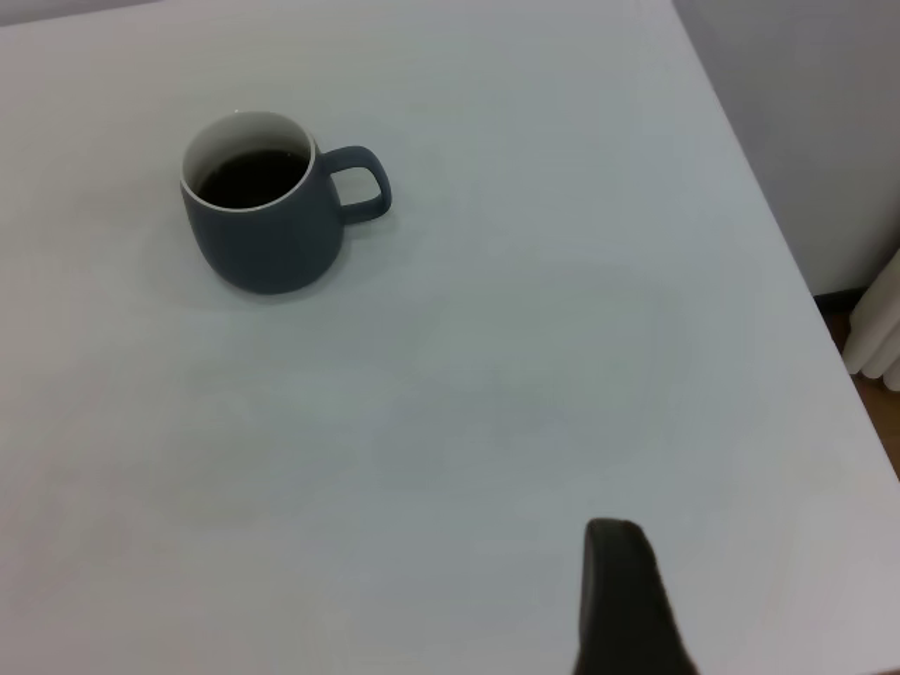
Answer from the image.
Q1. What does the cup at (273, 246) measure across?
A) 11 cm B) 6 cm
A1. A

Q2. Please estimate how far the coffee at (260, 176) lies from the cup at (273, 246).
A) 7 cm B) 4 cm C) 12 cm
A2. A

Q3. What's the z-distance of the cup at (273, 246) from the camera?
A) 25 cm B) 52 cm C) 110 cm
A3. B

